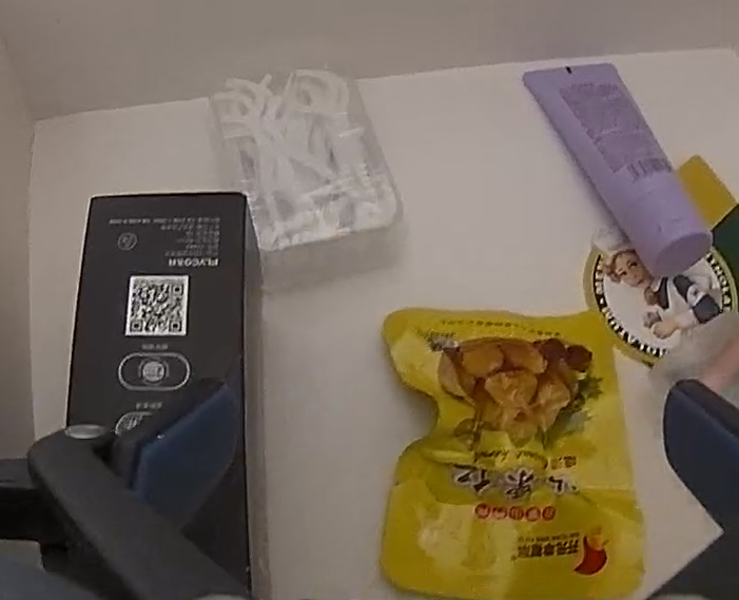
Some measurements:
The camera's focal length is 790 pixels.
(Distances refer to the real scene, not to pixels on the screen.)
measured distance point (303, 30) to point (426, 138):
0.067 meters.
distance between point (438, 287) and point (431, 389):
0.047 meters.
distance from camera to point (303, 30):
0.291 meters.
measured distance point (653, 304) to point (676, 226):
0.033 meters.
